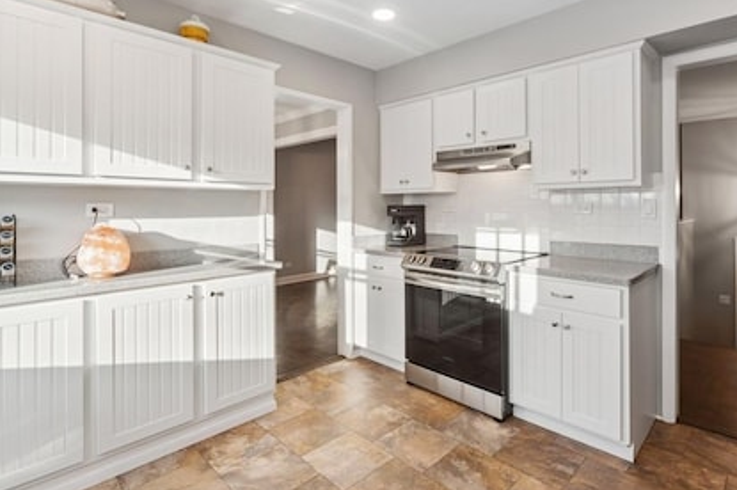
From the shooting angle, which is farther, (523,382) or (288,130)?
(288,130)

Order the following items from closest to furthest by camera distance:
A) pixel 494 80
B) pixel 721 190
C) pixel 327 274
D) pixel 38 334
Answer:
pixel 38 334
pixel 494 80
pixel 721 190
pixel 327 274

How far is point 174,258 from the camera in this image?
2.72 m

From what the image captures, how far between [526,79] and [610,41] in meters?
0.56

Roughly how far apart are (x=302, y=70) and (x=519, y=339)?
2.57m

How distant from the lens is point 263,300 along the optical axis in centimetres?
273

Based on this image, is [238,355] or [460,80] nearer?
[238,355]

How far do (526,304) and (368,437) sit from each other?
47.7 inches

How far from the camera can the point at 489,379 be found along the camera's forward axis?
2.72 metres

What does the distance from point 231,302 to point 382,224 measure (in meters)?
1.79

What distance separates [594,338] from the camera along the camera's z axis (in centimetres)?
227

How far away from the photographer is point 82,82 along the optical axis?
80.1 inches

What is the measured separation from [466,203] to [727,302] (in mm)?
4297

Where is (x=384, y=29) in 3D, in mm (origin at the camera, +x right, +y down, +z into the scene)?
(126, -1622, 2884)

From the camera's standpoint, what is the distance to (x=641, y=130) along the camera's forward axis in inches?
89.5

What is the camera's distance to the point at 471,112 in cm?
308

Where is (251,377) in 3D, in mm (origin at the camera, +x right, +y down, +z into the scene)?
(-711, 785, 2713)

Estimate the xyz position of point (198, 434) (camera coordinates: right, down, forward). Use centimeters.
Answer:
(-95, 103, 253)

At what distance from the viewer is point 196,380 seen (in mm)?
2472

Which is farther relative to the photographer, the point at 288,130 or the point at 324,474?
the point at 288,130

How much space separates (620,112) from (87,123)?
115 inches

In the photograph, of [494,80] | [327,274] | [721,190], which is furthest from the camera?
[327,274]

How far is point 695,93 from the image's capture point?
3904mm
